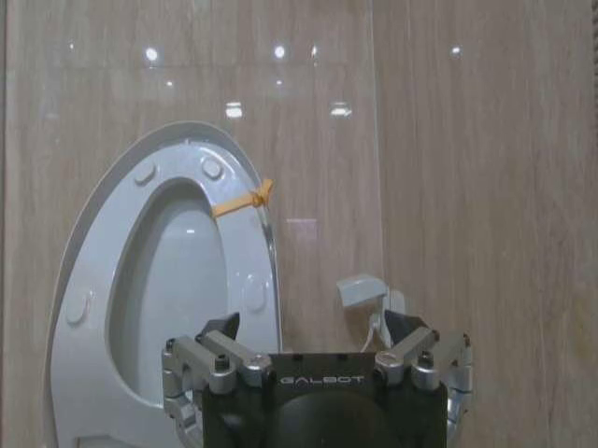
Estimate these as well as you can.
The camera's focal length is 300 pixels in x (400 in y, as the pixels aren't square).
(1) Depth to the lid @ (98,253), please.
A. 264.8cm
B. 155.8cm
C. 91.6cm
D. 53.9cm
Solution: D
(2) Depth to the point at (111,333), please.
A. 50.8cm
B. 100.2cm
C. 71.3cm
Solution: A
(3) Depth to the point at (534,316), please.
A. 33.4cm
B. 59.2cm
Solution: A
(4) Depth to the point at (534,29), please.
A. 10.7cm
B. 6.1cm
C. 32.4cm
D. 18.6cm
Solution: C
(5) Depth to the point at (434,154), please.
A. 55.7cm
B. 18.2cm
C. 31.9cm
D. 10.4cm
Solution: A
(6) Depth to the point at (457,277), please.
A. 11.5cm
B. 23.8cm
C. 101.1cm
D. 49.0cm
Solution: D
